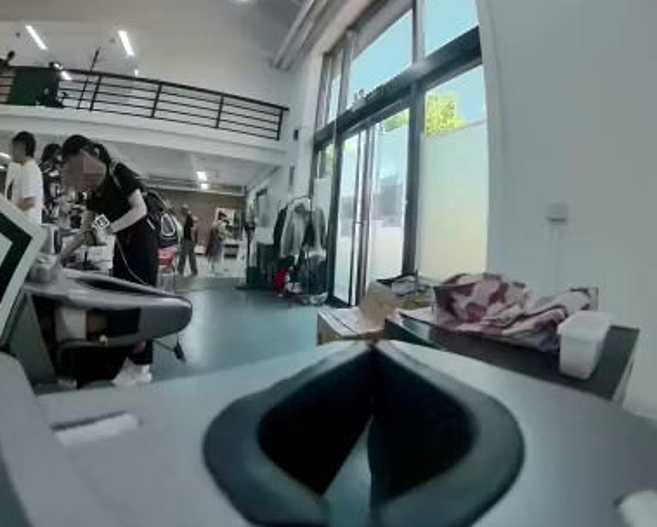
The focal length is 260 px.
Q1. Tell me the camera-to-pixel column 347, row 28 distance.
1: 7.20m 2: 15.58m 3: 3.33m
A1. 3

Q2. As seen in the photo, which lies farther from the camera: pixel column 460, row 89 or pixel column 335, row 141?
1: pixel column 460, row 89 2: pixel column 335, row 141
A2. 2

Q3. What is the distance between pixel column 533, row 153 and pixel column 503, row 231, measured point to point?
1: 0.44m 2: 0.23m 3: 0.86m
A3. 1

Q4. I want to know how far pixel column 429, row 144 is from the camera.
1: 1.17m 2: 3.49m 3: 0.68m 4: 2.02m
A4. 4

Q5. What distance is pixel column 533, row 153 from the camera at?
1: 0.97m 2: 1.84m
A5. 1

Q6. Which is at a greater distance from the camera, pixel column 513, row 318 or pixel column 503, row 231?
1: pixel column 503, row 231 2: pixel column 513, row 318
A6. 1

